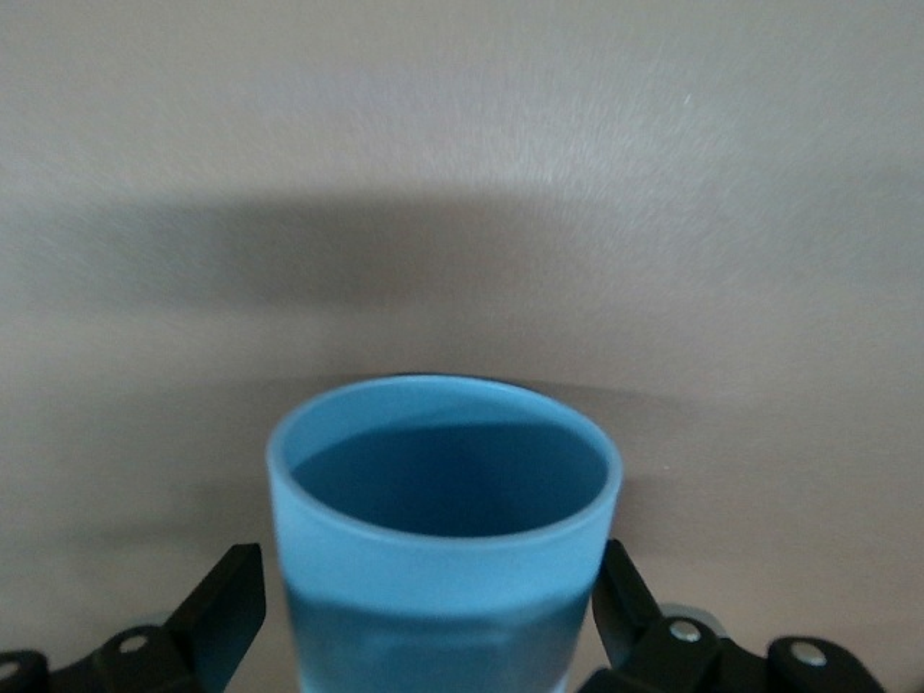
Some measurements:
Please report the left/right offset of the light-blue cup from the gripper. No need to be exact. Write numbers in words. four millimetres to the right
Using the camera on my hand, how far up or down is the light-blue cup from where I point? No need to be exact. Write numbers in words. thirteen millimetres up
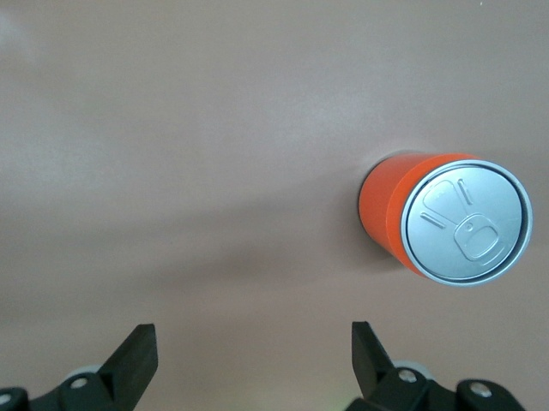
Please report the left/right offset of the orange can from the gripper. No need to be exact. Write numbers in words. two hundred thirty-one millimetres to the right
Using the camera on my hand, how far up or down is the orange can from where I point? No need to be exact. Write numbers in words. twenty-one millimetres up
